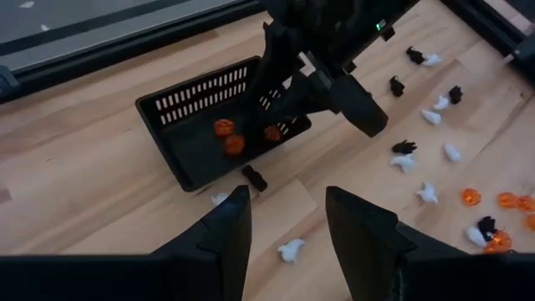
The vertical direction in the image that takes the gripper toward the white ghost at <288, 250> is down.
Carrying the white ghost to the orange rounded decoration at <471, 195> means a horizontal move to the right in the frame.
Horizontal direction the black basket at <180, 109> must be moved in the image to align with the gripper: right.
